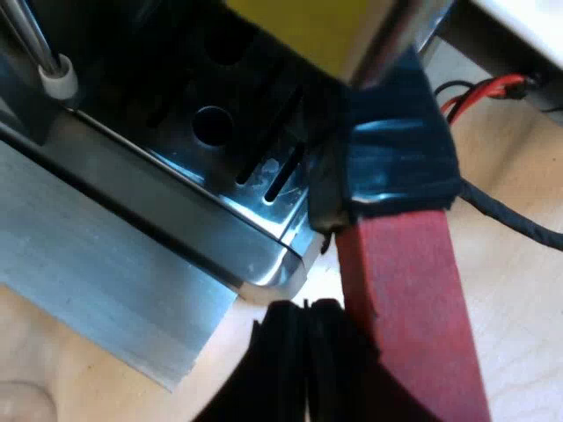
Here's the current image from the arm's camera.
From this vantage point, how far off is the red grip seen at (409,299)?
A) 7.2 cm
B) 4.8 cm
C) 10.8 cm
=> C)
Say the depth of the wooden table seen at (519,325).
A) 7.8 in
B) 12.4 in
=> B)
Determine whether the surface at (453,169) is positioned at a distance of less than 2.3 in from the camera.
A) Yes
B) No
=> B)
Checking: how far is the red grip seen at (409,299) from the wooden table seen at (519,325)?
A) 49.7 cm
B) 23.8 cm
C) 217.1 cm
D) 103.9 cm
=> B)
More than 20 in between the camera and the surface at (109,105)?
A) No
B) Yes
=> A)
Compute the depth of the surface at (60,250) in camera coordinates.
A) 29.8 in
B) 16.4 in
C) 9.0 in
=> C)
